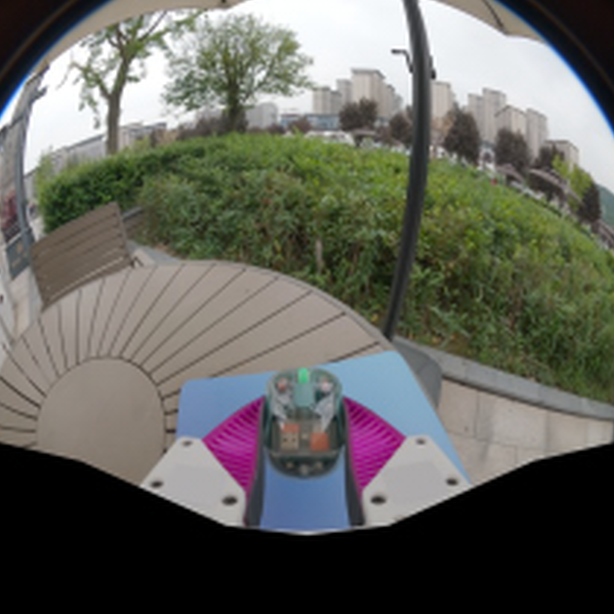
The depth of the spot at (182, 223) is 2062 mm.
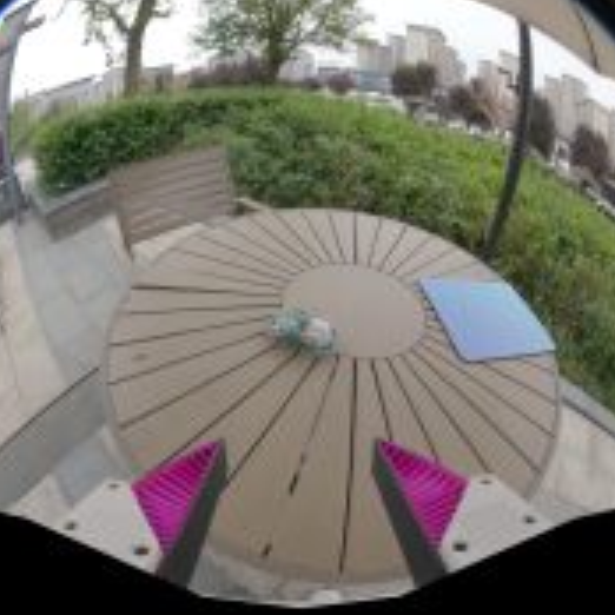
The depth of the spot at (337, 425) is 336 mm.
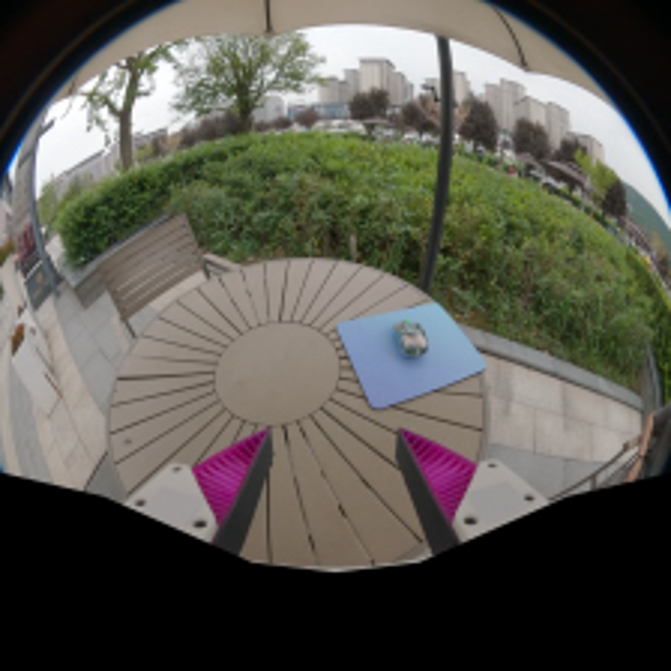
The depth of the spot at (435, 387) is 441 mm.
